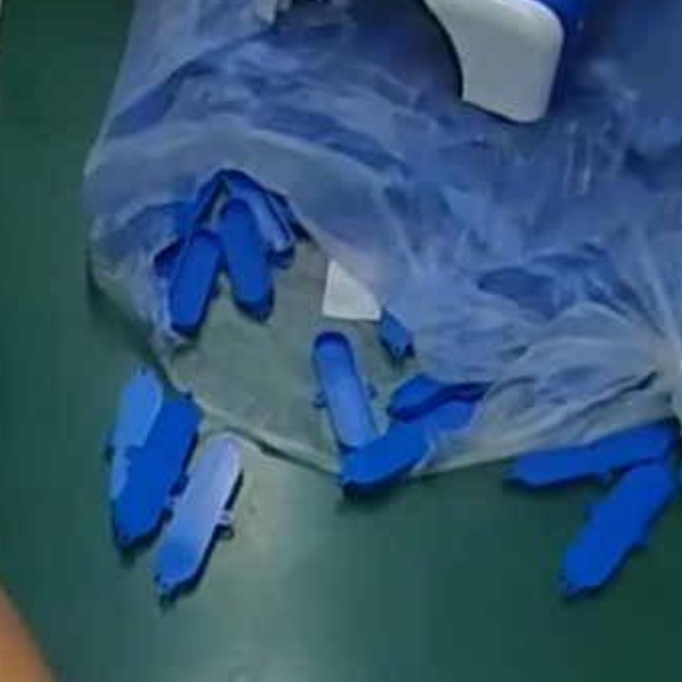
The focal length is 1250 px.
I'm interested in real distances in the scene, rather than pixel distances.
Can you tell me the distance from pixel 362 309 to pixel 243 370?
51 millimetres

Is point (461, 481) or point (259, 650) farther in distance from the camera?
point (461, 481)

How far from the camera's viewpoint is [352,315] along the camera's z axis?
46.5cm

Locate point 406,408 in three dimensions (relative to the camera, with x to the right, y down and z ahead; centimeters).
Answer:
(2.2, 2.3, 42.5)

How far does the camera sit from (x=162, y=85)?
1.625 feet

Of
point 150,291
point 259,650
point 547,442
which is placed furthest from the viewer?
point 150,291

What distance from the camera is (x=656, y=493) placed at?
15.82 inches

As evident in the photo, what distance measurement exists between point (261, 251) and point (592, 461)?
15.2cm

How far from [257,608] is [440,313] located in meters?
0.127

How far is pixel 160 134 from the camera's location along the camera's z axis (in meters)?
0.484

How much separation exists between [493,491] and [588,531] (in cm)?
3.4

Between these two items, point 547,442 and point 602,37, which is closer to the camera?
point 547,442

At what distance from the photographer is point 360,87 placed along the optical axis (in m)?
0.497

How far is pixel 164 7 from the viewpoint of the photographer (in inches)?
20.85

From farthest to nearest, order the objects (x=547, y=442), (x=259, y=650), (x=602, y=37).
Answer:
1. (x=602, y=37)
2. (x=547, y=442)
3. (x=259, y=650)

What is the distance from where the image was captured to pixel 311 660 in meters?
0.368

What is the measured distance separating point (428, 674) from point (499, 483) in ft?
0.242

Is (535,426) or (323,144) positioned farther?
(323,144)

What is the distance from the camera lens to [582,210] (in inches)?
18.19

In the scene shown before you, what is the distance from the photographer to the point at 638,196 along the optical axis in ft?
1.546

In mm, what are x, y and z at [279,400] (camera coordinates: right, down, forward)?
(-22, 21, 436)

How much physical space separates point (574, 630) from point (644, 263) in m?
0.136

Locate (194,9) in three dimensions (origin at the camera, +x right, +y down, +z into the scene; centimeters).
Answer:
(-6.2, -14.0, 52.3)
